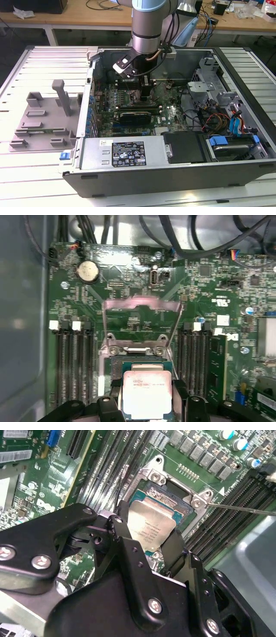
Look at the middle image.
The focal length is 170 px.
Say the depth of the spot at pixel (x=170, y=391). (Unit: millimeters) Format: JSON
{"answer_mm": 144}

Estimate depth: the cpu seen at (x=146, y=393). (Unit: millimeters) Format: JSON
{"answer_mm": 144}

depth from camera for the open socket seen at (x=117, y=366)
(Unit: millimeters) Format: JSON
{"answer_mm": 173}

